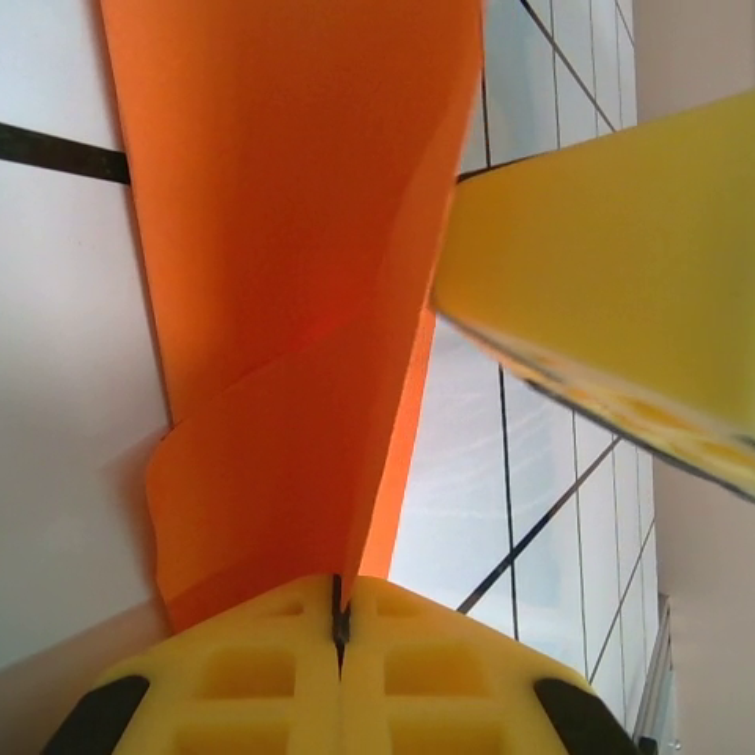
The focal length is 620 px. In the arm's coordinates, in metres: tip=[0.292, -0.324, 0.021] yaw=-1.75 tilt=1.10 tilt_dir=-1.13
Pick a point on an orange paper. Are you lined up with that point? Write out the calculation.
Orange paper: at (294, 126)
Where the gripper would land if lowered vertically: (266, 594)
Offset right in the picture ≈ -0.012 m (measured parallel to the ground, though from here the point appears right of the landing spot)
Offset up in the picture ≈ 0.071 m
Picture right, in the arm's axes = (cos(yaw), sin(yaw)) = (cos(-1.75), sin(-1.75)) = (-0.178, -0.984)
Picture up, in the arm's axes = (-sin(yaw), cos(yaw)) = (0.984, -0.178)
Move = offset right * picture right + offset up * picture up = -0.012 * (-0.178, -0.984) + 0.071 * (0.984, -0.178) = (0.072, -0.001) m
Target = tip + move = (0.292, -0.324) + (0.072, -0.001) = (0.364, -0.325) m
Distance to move = sqrt(0.072^2 + (-0.001)^2) = 0.072 m
Lined up (within 0.02 m)? 0.072 >= 0.02, so no
